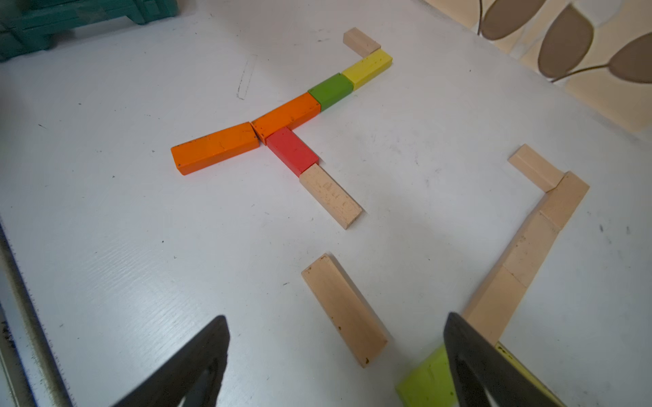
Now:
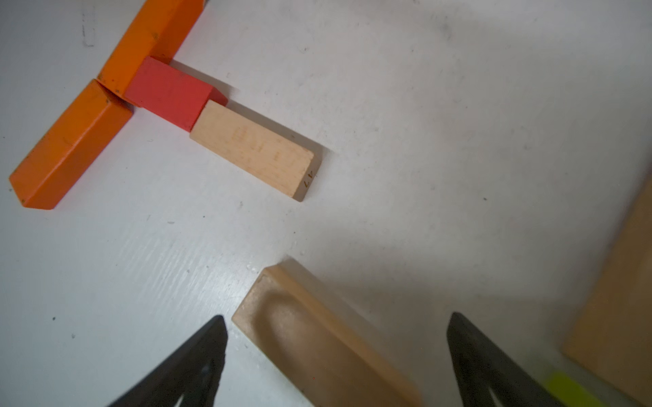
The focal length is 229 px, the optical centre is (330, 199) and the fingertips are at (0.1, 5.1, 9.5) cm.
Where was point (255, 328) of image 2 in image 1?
[313, 282]
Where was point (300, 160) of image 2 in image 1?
[354, 210]
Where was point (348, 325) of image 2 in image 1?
[356, 297]
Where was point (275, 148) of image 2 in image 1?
[344, 199]
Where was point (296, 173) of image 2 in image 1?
[351, 215]
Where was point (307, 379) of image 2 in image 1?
[335, 313]
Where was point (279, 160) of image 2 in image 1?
[345, 206]
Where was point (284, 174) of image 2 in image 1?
[345, 213]
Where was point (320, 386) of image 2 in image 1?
[341, 318]
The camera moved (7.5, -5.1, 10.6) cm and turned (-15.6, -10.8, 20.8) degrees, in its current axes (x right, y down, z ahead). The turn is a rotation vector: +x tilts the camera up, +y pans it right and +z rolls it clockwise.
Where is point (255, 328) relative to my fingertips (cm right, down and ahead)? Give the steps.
Match in image 1: (313, 282)
Lens distortion: small
Corrected for the turn = (313, 282) rotated by (15.6, 10.8, -20.8) degrees = (374, 211)
Parallax in x = 374 − 255 = 119 px
Pixels from centre = 374 − 330 = 44 px
Depth = (focal length × move right − pixels from centre × move ahead) ÷ parallax = (229 × 7.5 − 44 × 10.6) ÷ 119 = (1717.5 − 466.4) ÷ 119 = 1251.1 ÷ 119 = 10.5 cm
Right of the camera ≈ -3.5 cm
Down from the camera ≈ 5.5 cm
Offset = (right, down, depth) − fingertips = (-3.5, 5.5, 10.5) − (0.1, 5.1, 9.5) = (-3.6, 0.4, 1.0) cm
Between the fingers? maybe
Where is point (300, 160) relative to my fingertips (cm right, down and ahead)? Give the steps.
Match in image 1: (354, 210)
Lens distortion: small
Corrected for the turn = (354, 210) rotated by (15.6, 10.8, -20.8) degrees = (391, 129)
Parallax in x = 391 − 300 = 91 px
Pixels from centre = 391 − 330 = 61 px
Depth = (focal length × move right − pixels from centre × move ahead) ÷ parallax = (229 × 7.5 − 61 × 10.6) ÷ 91 = (1717.5 − 646.6) ÷ 91 = 1070.9 ÷ 91 = 11.8 cm
Right of the camera = (x − centre x) × depth ÷ focal length = (300 − 330) × 11.8 ÷ 229 = -1.5 cm
Down from the camera = (y − centre y) × depth ÷ focal length = (160 − 199) × 11.8 ÷ 229 = -2.0 cm
Offset = (right, down, depth) − fingertips = (-1.5, -2.0, 11.8) − (0.1, 5.1, 9.5) = (-1.6, -7.1, 2.3) cm
Between the fingers? no
